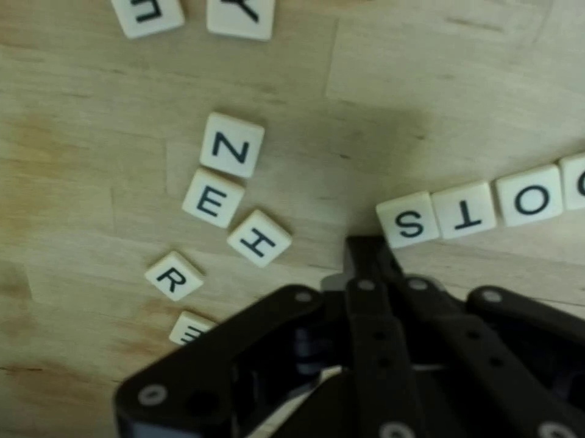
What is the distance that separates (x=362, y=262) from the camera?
0.145 meters

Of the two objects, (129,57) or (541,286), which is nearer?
(129,57)

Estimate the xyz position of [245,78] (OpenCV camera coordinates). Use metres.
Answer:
(-0.015, -0.044, 0.140)

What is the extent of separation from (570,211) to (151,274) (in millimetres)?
158

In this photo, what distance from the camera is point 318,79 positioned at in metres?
0.138

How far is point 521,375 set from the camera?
85 millimetres

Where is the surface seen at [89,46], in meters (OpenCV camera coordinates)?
(-0.063, -0.054, 0.139)

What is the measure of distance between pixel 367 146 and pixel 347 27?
0.124ft

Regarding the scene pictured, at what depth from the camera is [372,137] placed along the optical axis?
0.483 ft

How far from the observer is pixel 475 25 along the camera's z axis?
0.127 meters

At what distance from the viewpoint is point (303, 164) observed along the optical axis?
0.154 meters

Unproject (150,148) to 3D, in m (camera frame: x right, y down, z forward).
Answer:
(-0.050, -0.025, 0.156)

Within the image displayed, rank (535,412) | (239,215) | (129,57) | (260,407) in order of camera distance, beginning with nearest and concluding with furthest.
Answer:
(535,412)
(260,407)
(129,57)
(239,215)

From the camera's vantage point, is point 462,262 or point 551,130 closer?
point 551,130

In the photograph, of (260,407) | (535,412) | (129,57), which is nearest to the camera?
(535,412)

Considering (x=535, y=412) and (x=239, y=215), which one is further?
(x=239, y=215)

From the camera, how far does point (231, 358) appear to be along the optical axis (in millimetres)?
95

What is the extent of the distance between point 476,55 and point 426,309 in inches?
2.94

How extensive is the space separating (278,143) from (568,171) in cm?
9.3

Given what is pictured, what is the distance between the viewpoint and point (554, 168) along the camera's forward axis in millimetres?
145

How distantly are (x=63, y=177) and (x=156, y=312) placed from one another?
7.2 centimetres

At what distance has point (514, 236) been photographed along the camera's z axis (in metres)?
0.163

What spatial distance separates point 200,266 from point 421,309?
0.098 metres
